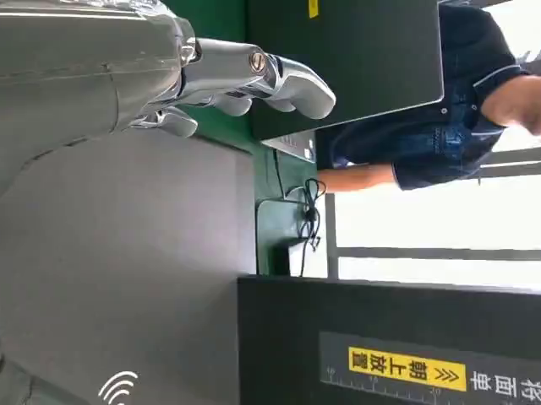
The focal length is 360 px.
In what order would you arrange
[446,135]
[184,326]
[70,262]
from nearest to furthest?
[70,262], [184,326], [446,135]

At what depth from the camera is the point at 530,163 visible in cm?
176.2

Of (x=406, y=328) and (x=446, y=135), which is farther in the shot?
(x=446, y=135)

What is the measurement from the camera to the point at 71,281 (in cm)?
19.6

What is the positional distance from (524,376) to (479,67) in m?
0.677

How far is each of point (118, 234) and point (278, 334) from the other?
176 millimetres

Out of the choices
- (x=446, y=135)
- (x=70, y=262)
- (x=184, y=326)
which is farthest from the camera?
(x=446, y=135)

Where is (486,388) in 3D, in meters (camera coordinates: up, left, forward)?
(-0.127, -0.147, 0.256)

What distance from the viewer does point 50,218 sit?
0.188 meters

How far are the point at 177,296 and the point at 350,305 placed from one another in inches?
5.54

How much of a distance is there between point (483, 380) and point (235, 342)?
200 millimetres

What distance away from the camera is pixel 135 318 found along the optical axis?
0.237 m

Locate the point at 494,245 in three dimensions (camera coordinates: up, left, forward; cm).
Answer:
(-20.4, -106.8, 180.6)

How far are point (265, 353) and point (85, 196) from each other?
218 millimetres

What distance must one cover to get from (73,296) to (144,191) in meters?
0.087

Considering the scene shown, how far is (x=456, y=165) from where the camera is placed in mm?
796

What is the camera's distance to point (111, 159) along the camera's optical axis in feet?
0.750

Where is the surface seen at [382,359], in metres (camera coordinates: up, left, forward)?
(-0.122, -0.087, 0.288)

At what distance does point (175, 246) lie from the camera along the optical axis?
0.918 ft

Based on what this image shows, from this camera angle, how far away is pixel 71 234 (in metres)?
0.198

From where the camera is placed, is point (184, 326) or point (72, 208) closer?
point (72, 208)

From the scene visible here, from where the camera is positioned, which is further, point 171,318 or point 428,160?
point 428,160

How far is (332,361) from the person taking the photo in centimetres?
30.5
